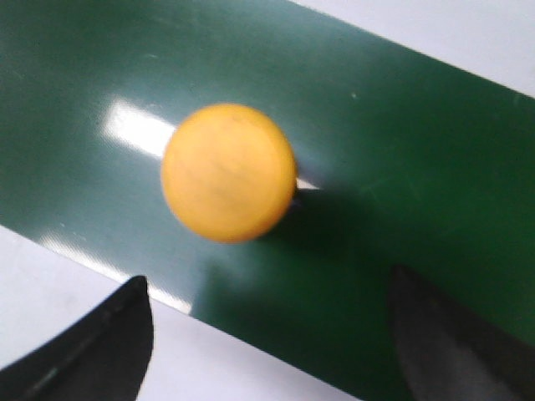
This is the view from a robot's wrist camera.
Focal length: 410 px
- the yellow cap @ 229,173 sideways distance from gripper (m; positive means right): -0.01
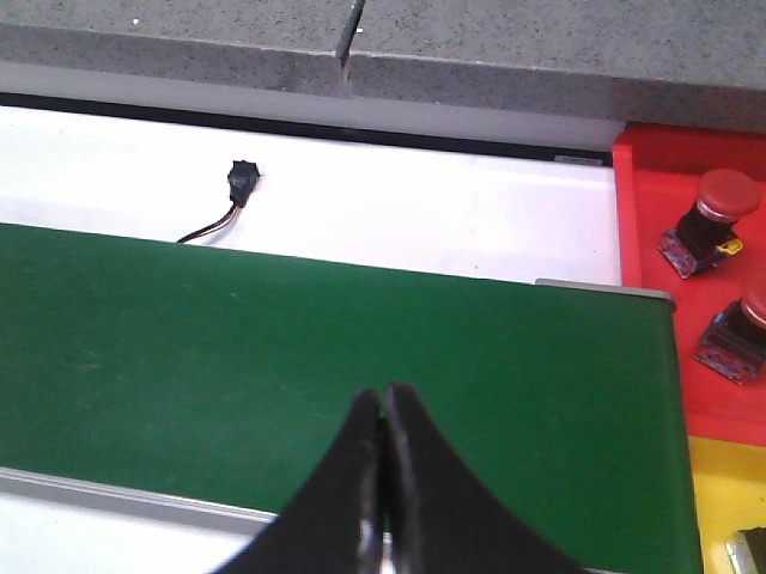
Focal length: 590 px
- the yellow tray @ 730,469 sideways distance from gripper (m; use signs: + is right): 0.20
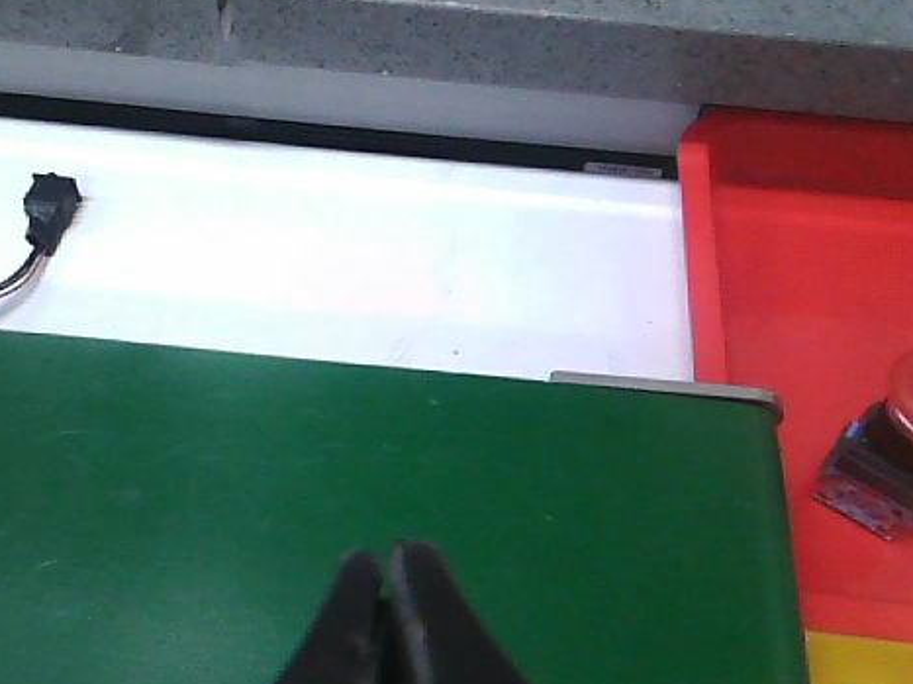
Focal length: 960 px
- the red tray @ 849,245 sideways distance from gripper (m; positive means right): 0.22
